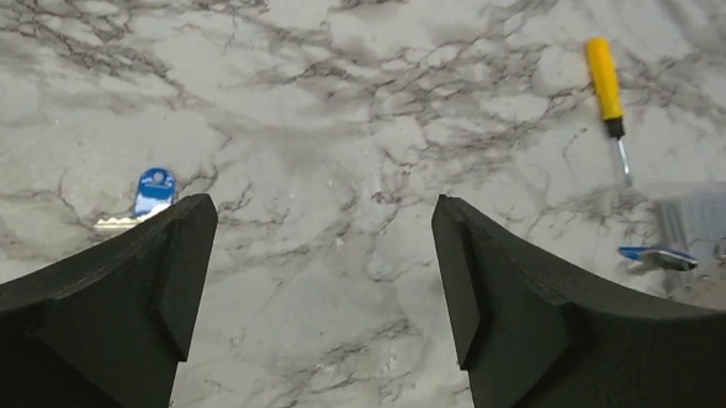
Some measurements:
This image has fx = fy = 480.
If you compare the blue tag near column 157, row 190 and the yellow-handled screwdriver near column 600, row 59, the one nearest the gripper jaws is the blue tag.
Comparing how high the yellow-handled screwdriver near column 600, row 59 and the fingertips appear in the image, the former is higher.
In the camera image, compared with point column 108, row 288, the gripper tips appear higher.
